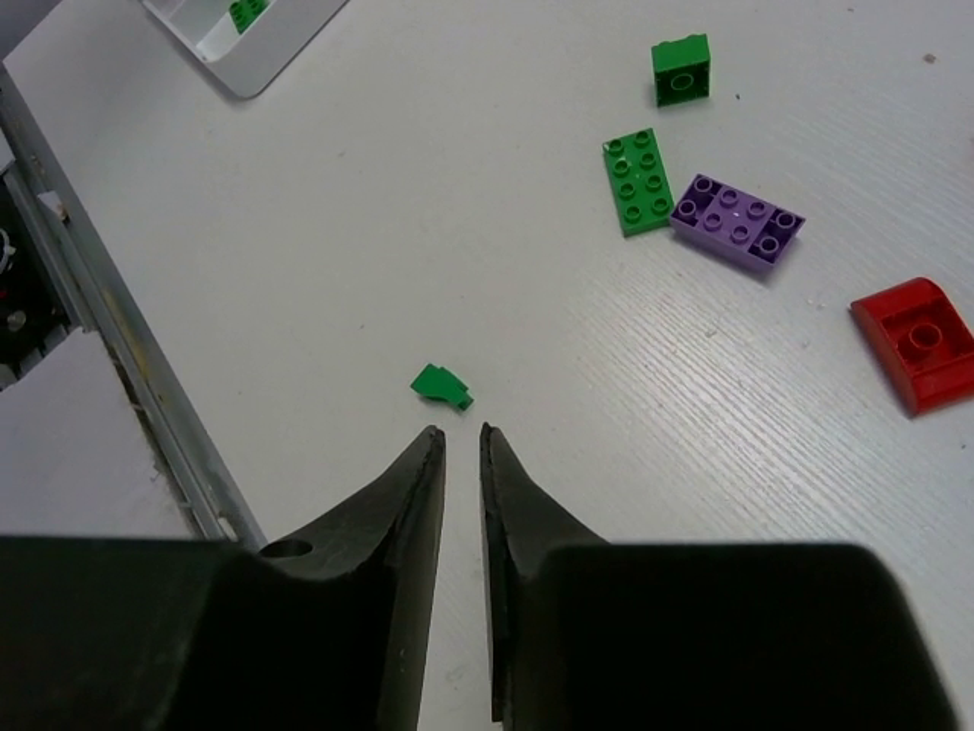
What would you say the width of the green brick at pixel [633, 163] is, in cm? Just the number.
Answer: 3.1
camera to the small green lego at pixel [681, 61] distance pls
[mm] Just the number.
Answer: 344
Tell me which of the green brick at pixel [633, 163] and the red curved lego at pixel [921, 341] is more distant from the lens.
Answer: green brick
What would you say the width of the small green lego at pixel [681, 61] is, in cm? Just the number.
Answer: 3.3
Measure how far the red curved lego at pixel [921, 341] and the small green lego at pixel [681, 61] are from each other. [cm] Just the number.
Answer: 20.1
